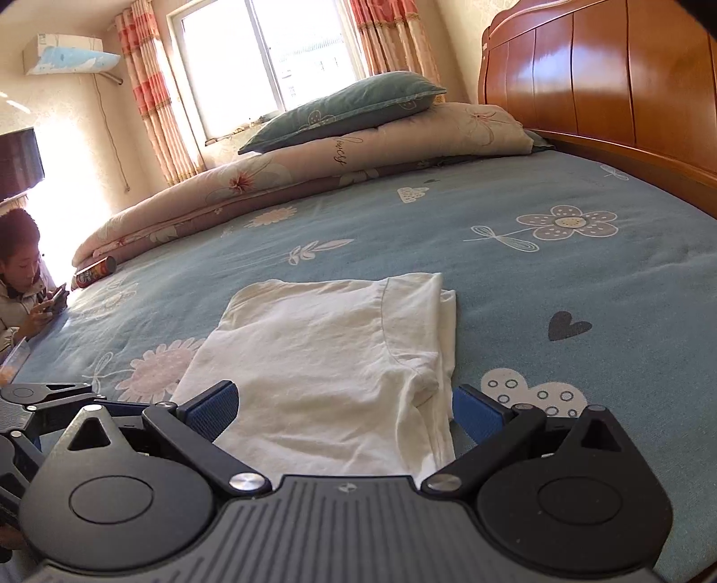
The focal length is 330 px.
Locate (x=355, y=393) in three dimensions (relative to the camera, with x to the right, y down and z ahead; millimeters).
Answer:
(5, 57, 220)

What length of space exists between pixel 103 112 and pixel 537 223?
311.4 centimetres

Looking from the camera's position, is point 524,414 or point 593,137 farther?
point 593,137

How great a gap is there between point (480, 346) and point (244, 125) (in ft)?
8.837

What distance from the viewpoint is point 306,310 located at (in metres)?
0.330

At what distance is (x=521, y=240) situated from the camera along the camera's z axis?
384 mm

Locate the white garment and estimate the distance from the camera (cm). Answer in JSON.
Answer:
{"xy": [331, 363], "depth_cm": 25.4}

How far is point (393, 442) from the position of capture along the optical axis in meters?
0.189

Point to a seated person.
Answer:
(22,278)

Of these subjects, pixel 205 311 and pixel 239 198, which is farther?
pixel 239 198

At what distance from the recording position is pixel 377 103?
887 millimetres

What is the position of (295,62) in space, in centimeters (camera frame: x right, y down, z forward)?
(-40.6, -193.9, 208.9)

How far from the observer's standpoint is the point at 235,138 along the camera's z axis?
2.335m

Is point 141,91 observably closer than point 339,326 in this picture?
No

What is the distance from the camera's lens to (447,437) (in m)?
0.183

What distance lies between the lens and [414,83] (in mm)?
837

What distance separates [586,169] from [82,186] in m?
2.799

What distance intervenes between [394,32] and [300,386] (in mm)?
2567

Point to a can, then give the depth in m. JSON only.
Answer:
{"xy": [96, 271], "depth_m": 0.995}

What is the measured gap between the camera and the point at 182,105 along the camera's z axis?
215.1 cm

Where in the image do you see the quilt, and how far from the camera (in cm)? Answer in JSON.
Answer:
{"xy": [278, 179], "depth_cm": 95.3}
